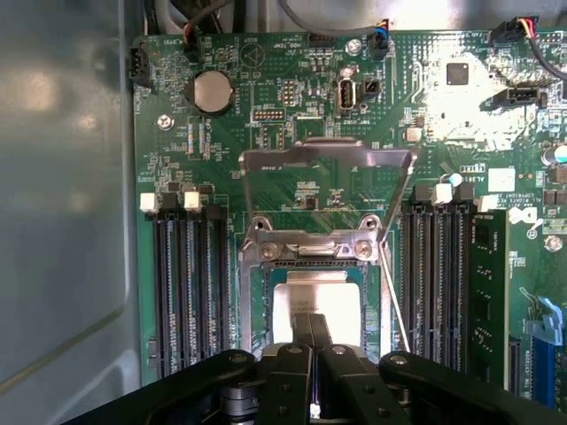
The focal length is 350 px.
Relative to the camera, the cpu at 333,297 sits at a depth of 170 mm.
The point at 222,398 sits 93 mm from the camera.
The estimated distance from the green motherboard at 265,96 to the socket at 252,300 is 103 mm.
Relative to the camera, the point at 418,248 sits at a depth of 174 mm.
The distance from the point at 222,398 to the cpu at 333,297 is 88 mm.
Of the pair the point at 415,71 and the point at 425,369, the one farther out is the point at 415,71.
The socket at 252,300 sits 176 mm from the camera.
